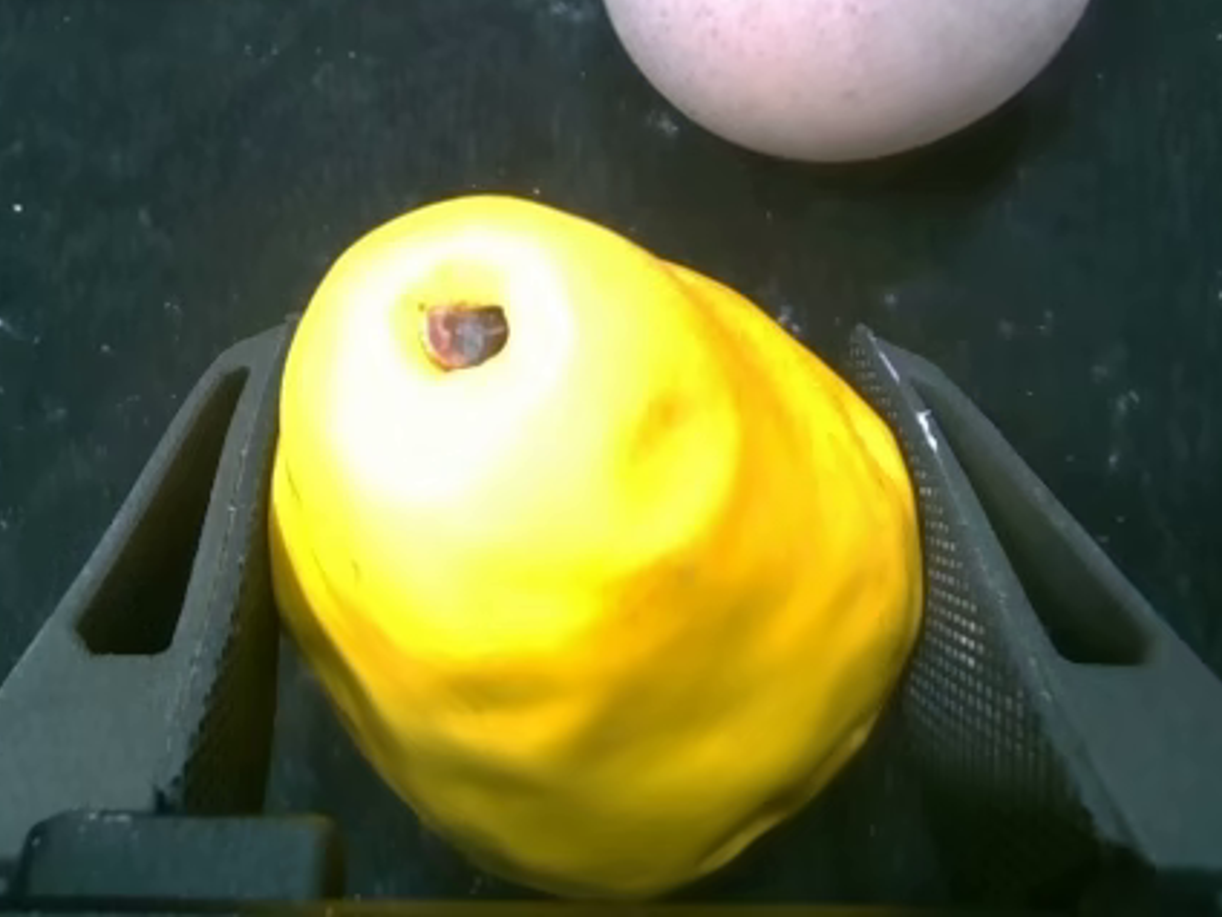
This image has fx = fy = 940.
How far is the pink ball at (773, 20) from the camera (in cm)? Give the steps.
True span: about 6.0 cm
Edges: (609, 20), (1079, 20)
Span in pixels = 1079 - 609 = 470 px
Distance from the camera = focal length * true span / span in pixels = 940 * 6.0 / 470 = 12.0 cm
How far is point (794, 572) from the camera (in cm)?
7.5
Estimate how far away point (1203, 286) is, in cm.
14.0
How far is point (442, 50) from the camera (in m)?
0.152
